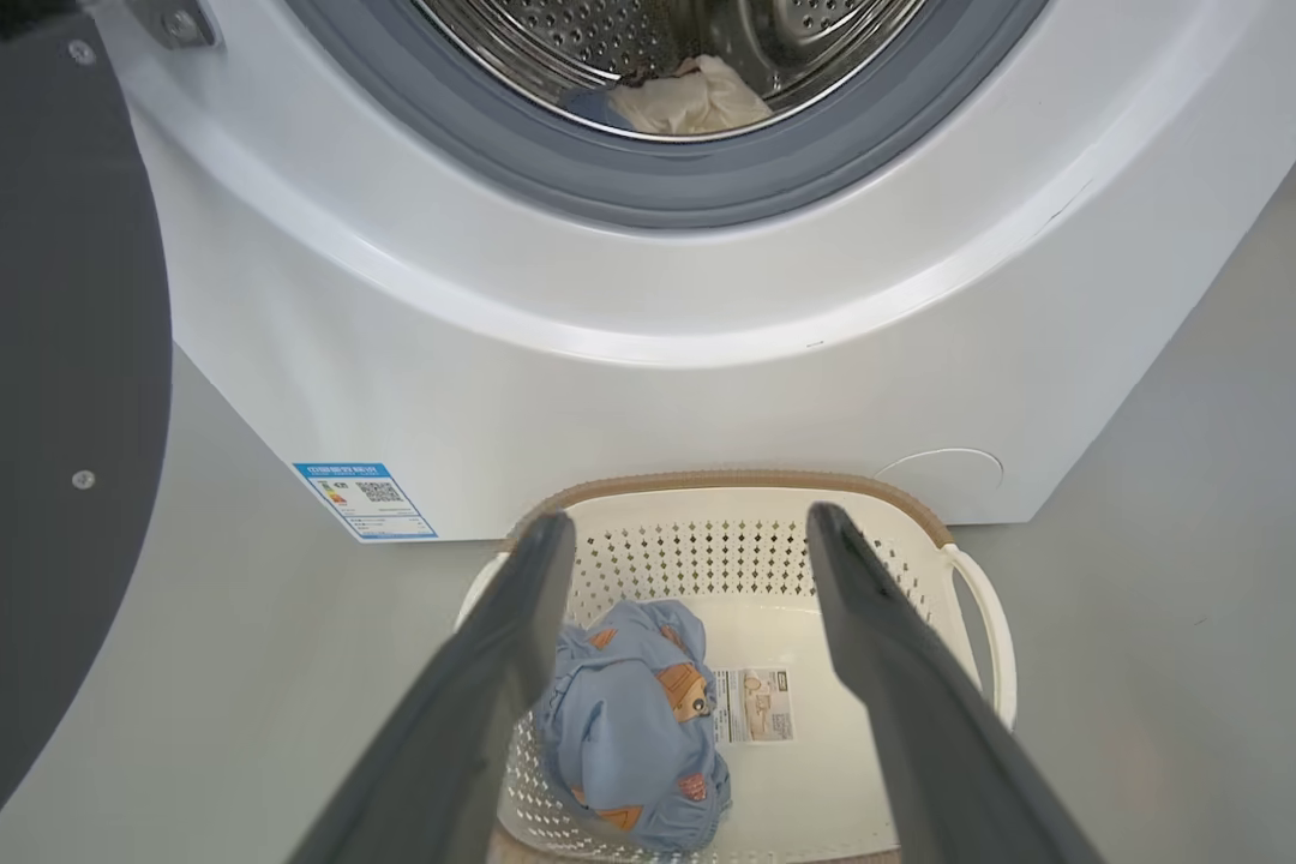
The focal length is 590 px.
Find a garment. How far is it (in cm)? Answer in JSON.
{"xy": [627, 706], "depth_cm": 32.3}
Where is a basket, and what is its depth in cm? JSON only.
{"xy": [690, 538], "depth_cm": 41.8}
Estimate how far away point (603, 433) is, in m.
0.376
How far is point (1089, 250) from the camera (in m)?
0.281
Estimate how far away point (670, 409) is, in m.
0.360
